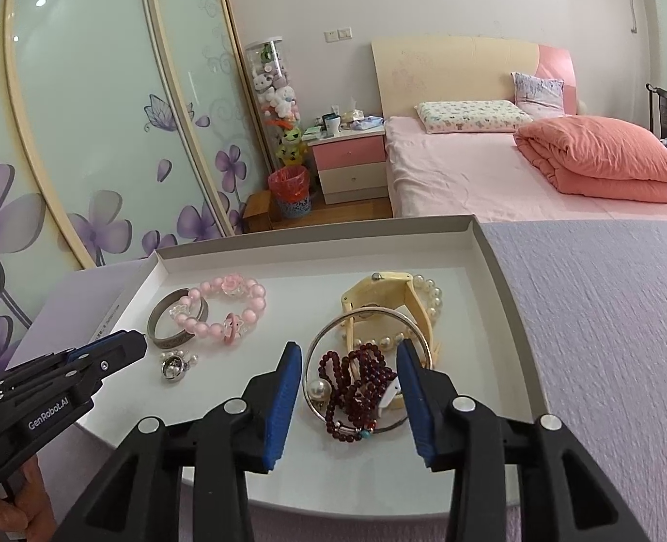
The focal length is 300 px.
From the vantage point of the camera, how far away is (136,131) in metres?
0.897

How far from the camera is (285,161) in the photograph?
6.318 feet

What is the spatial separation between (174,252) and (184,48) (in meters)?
1.496

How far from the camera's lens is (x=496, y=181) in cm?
93.6

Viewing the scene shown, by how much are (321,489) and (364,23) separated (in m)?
2.165

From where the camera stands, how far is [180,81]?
3.573 feet

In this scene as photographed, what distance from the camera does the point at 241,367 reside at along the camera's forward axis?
19.3cm

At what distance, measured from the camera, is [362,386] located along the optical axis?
5.55 inches

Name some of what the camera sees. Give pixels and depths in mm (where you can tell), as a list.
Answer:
- loose pearl [320, 389]: 158 mm
- thin silver bangle [365, 371]
- lilac tablecloth [617, 347]

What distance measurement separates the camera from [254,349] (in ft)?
0.669

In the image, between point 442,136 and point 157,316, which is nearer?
point 157,316

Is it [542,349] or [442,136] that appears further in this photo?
[442,136]

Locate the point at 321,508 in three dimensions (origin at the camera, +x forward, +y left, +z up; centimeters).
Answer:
(11.3, 0.8, -11.7)

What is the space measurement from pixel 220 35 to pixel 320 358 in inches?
82.45

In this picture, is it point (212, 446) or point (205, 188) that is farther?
point (205, 188)

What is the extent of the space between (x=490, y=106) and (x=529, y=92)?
13.82 inches

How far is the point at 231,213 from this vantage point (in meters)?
1.598

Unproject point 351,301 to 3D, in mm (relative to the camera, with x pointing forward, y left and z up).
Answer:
(175, -11, -18)
